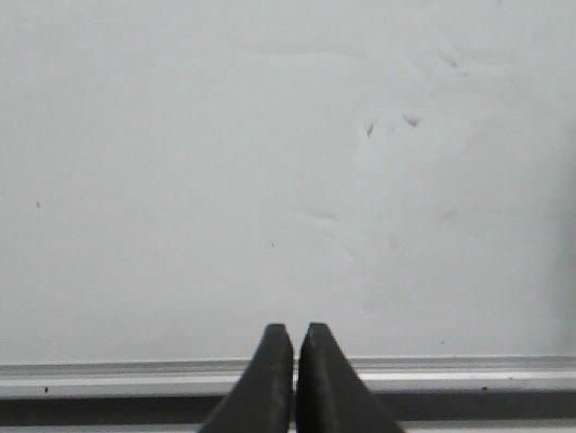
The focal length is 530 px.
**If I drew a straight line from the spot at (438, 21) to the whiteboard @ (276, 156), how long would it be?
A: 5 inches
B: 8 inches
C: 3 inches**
C

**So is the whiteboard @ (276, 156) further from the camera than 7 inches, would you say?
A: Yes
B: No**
A

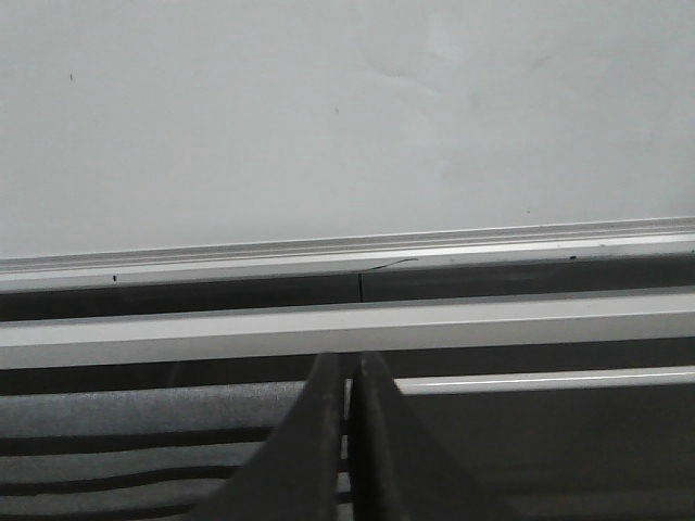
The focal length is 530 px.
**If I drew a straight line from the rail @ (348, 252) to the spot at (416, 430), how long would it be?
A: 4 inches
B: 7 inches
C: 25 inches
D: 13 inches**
B

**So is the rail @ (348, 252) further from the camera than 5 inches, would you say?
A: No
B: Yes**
B

